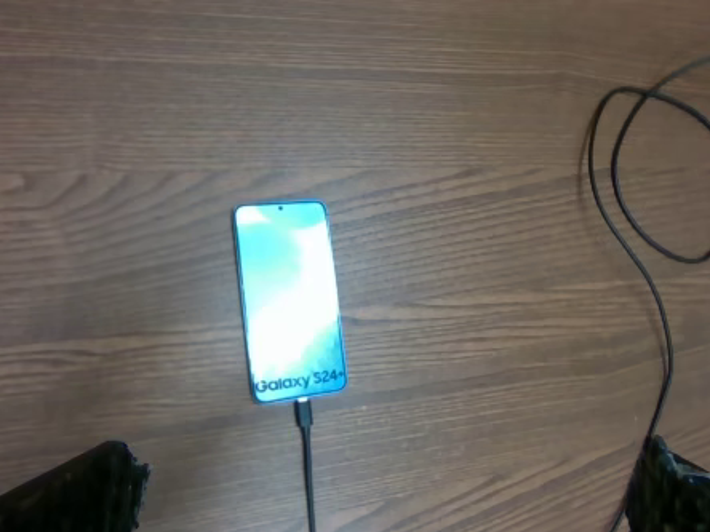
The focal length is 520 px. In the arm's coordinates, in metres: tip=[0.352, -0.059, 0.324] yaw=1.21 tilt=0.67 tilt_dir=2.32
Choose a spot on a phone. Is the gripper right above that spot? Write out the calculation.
Phone: at (282, 229)
Where the gripper would land: (247, 382)
Error right in the picture ≈ 0.021 m
Error up in the picture ≈ 0.121 m
Picture right, in the arm's axes = (cos(yaw), sin(yaw)) = (cos(1.21), sin(1.21)) = (0.353, 0.936)
Picture up, in the arm's axes = (-sin(yaw), cos(yaw)) = (-0.936, 0.353)
Move = error right × picture right + error up × picture up = 0.021 × (0.353, 0.936) + 0.121 × (-0.936, 0.353) = (-0.106, 0.062) m
Goal = tip + move = (0.352, -0.059) + (-0.106, 0.062) = (0.246, 0.003) m
Distance to move = √((-0.106)² + 0.062²) = 0.123 m
Lined up (within 0.02 m)? 0.123 ≥ 0.02, so no
